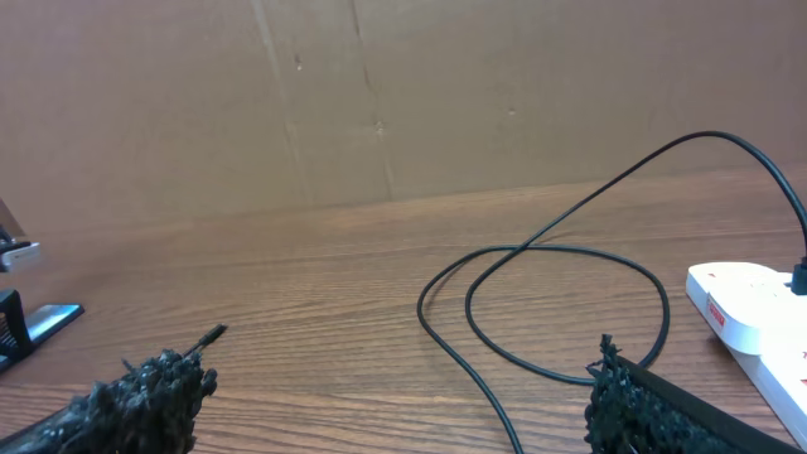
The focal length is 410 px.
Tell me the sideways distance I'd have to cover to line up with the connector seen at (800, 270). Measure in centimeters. 24.5cm to the right.
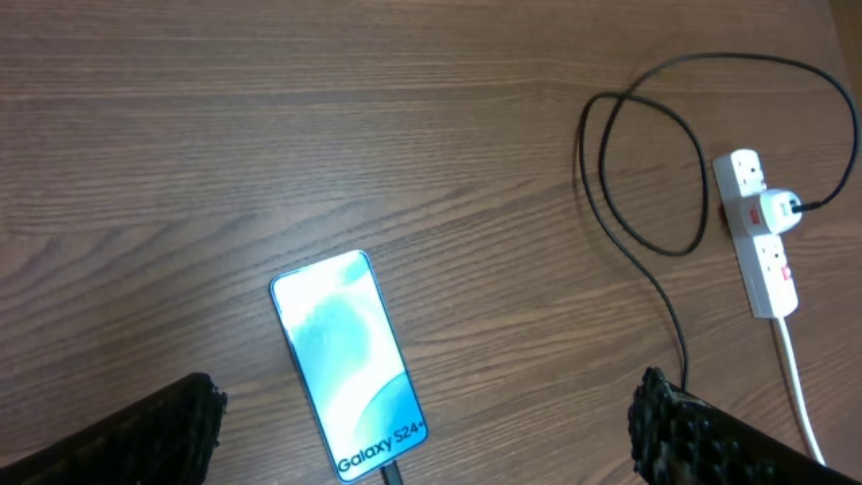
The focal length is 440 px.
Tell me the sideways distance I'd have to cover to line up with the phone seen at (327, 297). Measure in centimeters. 7.7cm to the left.
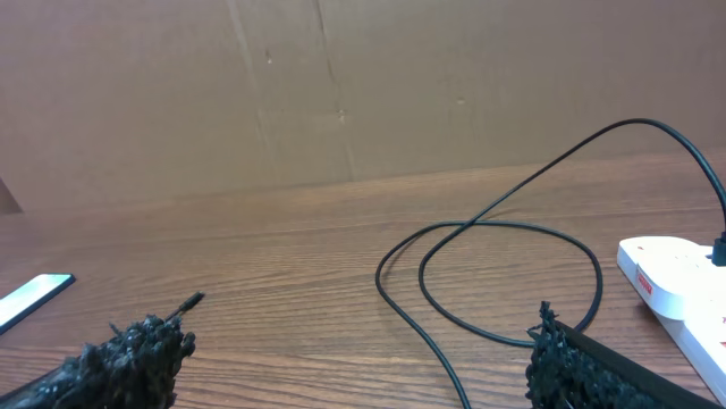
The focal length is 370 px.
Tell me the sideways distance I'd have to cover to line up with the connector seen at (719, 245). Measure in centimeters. 24.6cm to the right.
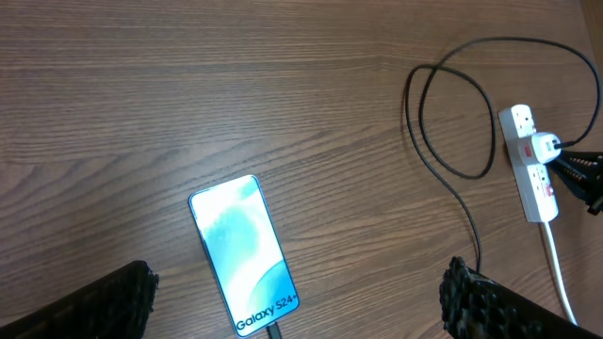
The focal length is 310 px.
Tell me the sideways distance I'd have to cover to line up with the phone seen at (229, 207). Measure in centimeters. 7.7cm to the left.
